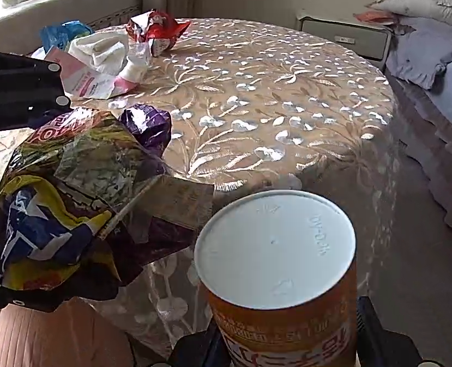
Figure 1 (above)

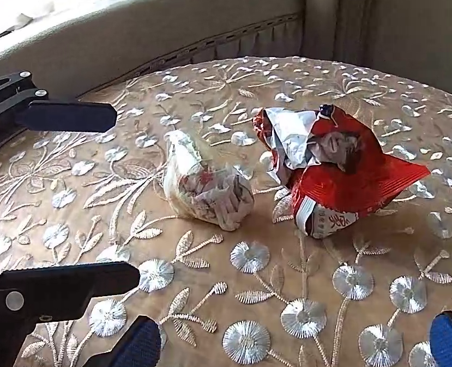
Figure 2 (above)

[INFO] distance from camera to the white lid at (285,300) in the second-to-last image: 6.0 cm
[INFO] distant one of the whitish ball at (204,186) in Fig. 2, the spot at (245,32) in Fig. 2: the spot at (245,32) in Fig. 2
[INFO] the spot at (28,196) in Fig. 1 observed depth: 8.9 cm
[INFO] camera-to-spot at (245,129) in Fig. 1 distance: 30.3 cm
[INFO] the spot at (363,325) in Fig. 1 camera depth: 8.6 cm
